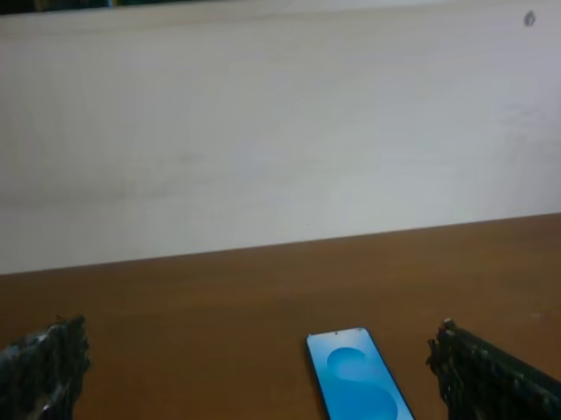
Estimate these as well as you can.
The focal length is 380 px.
Input: How far does the camera sit from point (144, 167) in centimeters?
Output: Seen from the camera, point (144, 167) lies at a depth of 58.3 centimeters.
Input: Depth to point (101, 189), please. (Unit: centimeters)
Output: Point (101, 189) is at a depth of 58.8 centimeters.
Input: Give the depth of point (180, 215) relative to the camera. (Unit: centimeters)
Output: From the viewpoint of this photo, point (180, 215) is 62.2 centimeters away.
